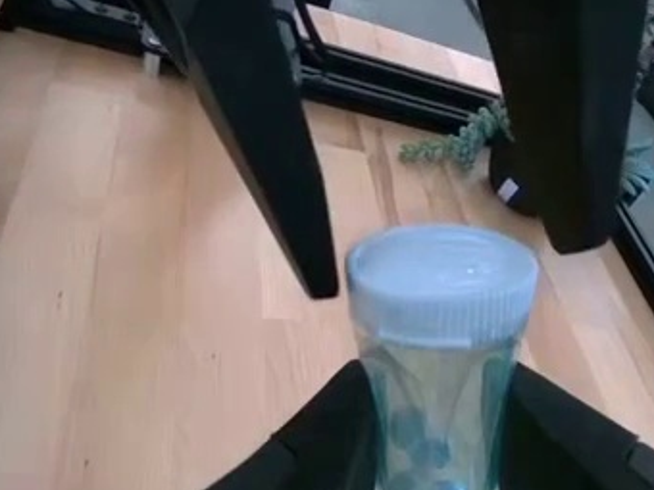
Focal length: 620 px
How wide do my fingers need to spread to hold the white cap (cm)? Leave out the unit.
2.5
